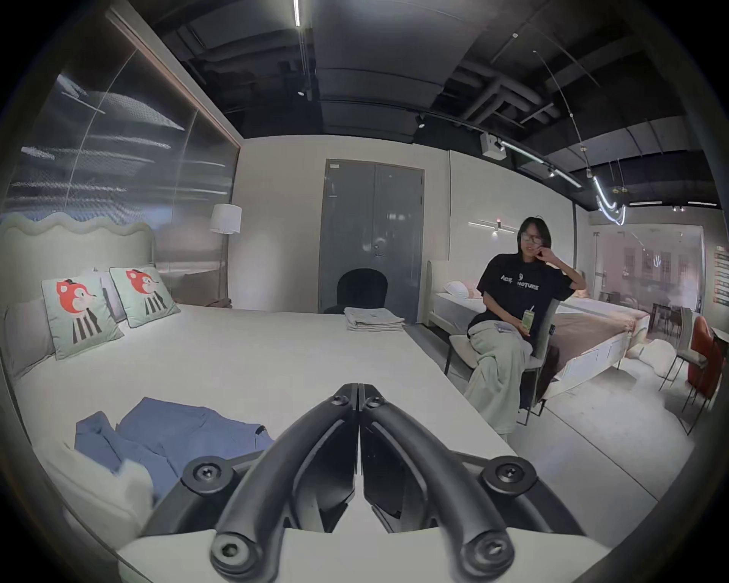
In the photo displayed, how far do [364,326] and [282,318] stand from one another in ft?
1.63

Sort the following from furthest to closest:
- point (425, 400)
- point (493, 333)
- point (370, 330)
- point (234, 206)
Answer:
point (234, 206), point (370, 330), point (493, 333), point (425, 400)

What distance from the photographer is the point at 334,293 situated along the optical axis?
301.7 centimetres

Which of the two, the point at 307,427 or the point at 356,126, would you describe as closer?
the point at 307,427

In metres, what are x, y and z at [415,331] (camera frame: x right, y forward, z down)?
(0.700, 2.871, 0.536)

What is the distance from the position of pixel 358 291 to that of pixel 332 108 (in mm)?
2341

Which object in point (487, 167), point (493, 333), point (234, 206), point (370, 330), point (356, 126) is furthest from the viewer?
point (487, 167)

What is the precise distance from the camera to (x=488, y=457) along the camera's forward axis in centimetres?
29.8

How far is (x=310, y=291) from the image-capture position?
2.95 meters

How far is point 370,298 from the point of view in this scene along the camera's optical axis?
6.636 feet

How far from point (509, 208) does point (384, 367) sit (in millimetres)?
3856

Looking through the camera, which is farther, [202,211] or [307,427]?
[202,211]

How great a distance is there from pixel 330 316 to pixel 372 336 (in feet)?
1.33

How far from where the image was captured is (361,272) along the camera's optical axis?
214.0 cm

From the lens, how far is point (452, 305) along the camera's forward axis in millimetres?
2359

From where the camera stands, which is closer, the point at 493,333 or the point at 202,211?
the point at 493,333

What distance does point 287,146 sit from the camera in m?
2.62

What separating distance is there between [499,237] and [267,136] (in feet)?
13.43

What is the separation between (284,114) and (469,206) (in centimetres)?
334.2

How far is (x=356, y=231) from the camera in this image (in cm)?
292.4

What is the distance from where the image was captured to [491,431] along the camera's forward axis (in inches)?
14.75

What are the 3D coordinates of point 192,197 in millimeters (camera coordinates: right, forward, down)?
(-1910, 1743, -1060)

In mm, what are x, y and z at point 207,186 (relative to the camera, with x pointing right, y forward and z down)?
(-1938, 1989, -1312)
